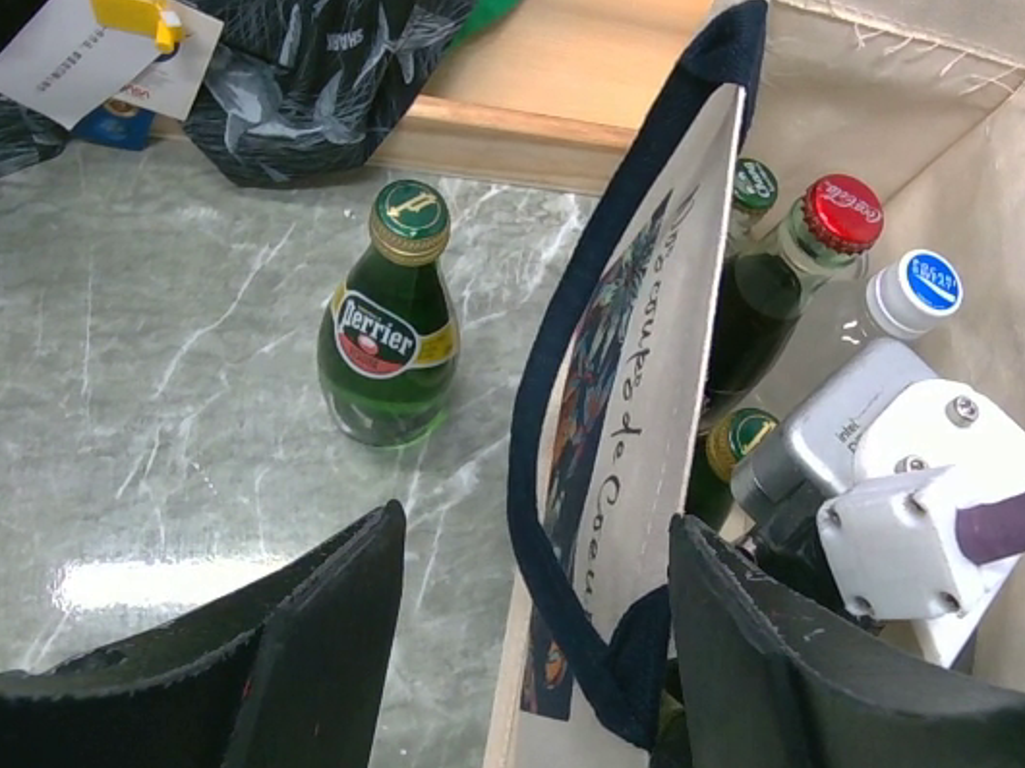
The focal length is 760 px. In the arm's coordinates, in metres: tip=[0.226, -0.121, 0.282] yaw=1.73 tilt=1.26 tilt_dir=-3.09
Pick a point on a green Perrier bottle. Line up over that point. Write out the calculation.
Green Perrier bottle: at (389, 318)
Going straight down, the gripper lands at: (400, 649)
Error right in the picture ≈ -0.028 m
Error up in the picture ≈ 0.116 m
Picture right, in the arm's axes = (cos(yaw), sin(yaw)) = (cos(1.73), sin(1.73)) = (-0.159, 0.987)
Picture up, in the arm's axes = (-sin(yaw), cos(yaw)) = (-0.987, -0.159)
Move = error right × picture right + error up × picture up = -0.028 × (-0.159, 0.987) + 0.116 × (-0.987, -0.159) = (-0.110, -0.046) m
Target = tip + move = (0.226, -0.121) + (-0.110, -0.046) = (0.116, -0.167) m
Length of the move = √((-0.110)² + (-0.046)²) = 0.119 m
Lined up already (within 0.02 m)? 0.119 ≥ 0.02, so no
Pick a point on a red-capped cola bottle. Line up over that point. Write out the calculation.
Red-capped cola bottle: at (840, 209)
Going straight down, the gripper lands at: (400, 649)
Error right in the picture ≈ 0.103 m
Error up in the picture ≈ 0.117 m
Picture right, in the arm's axes = (cos(yaw), sin(yaw)) = (cos(1.73), sin(1.73)) = (-0.159, 0.987)
Picture up, in the arm's axes = (-sin(yaw), cos(yaw)) = (-0.987, -0.159)
Move = error right × picture right + error up × picture up = 0.103 × (-0.159, 0.987) + 0.117 × (-0.987, -0.159) = (-0.132, 0.083) m
Target = tip + move = (0.226, -0.121) + (-0.132, 0.083) = (0.094, -0.038) m
Length of the move = √((-0.132)² + 0.083²) = 0.156 m
Lined up already (within 0.02 m)? 0.156 ≥ 0.02, so no
